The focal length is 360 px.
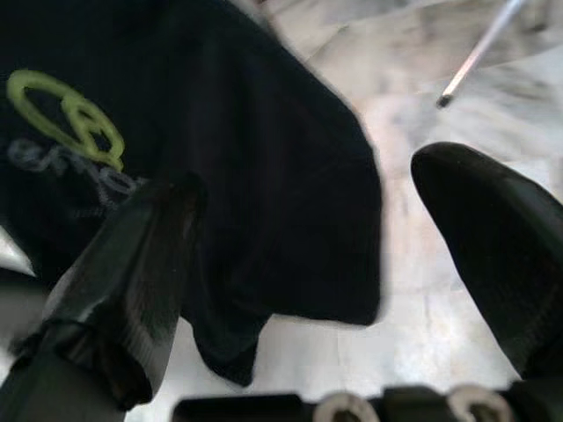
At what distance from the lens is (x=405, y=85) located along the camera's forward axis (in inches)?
39.03

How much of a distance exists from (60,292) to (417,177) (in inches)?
3.76

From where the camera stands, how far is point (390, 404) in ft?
0.161

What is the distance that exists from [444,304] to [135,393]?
786mm

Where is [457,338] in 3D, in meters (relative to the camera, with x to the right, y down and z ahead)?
(0.360, 0.267, 0.717)

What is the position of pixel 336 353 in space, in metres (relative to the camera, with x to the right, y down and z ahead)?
(0.114, 0.305, 0.733)

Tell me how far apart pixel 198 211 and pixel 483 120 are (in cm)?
101.6

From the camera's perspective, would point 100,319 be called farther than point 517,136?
No

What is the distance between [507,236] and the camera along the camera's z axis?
2.68 inches

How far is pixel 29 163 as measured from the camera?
282 mm

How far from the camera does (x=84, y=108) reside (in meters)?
0.246

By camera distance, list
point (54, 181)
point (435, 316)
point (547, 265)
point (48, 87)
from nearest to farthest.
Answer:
point (547, 265) < point (48, 87) < point (54, 181) < point (435, 316)

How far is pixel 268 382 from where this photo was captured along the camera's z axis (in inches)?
28.49

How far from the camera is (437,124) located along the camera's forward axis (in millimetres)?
927

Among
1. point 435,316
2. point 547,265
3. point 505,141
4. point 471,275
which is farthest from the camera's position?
point 505,141

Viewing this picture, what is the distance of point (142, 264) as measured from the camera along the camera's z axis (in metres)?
0.070

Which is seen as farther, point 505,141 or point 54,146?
point 505,141

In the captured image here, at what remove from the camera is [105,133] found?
258mm

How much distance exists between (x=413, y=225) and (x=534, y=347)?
2.638 ft

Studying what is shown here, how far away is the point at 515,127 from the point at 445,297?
49.3cm

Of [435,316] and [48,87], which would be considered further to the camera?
[435,316]

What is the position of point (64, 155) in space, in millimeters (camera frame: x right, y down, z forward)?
(-171, -41, 277)

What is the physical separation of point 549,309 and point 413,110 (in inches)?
38.80
